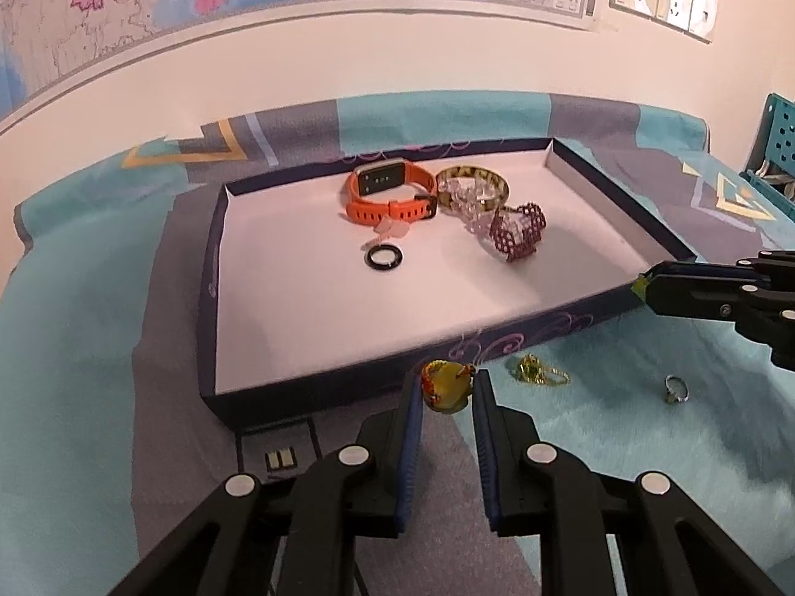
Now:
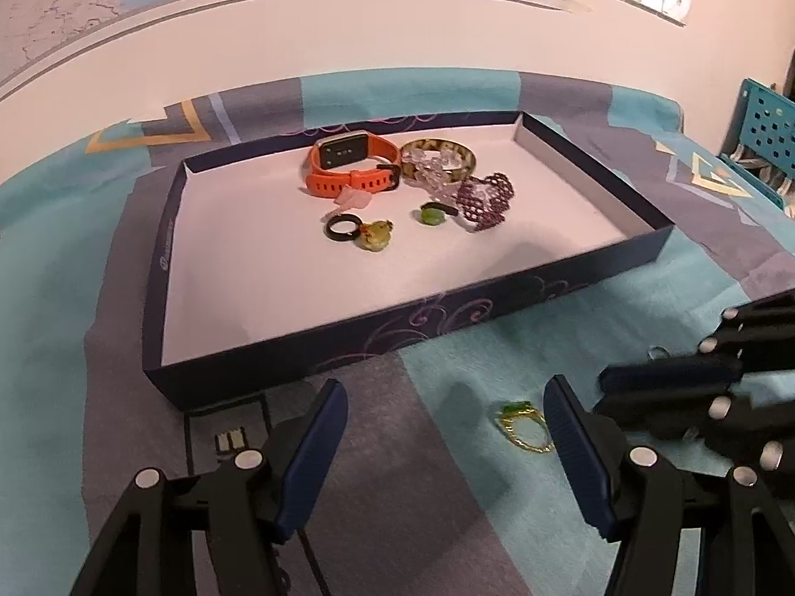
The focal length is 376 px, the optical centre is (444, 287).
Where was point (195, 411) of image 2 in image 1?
[246, 430]
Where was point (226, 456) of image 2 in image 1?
[275, 472]
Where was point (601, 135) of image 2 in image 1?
[629, 158]
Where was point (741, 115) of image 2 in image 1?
[766, 130]
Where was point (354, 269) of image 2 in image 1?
[395, 300]
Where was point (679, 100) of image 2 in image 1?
[705, 118]
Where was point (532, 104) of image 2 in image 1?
[562, 125]
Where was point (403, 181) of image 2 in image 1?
[439, 210]
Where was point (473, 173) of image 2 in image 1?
[506, 202]
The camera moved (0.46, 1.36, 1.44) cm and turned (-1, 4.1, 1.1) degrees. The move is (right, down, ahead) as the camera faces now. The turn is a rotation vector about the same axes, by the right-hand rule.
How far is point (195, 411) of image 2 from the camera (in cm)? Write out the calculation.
Match in image 1: (246, 430)
Lens distortion: too large to triangulate
Estimated depth ≈ 12.7 cm
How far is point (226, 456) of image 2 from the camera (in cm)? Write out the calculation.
Match in image 1: (275, 472)
Lens distortion: too large to triangulate
Estimated depth ≈ 11.8 cm
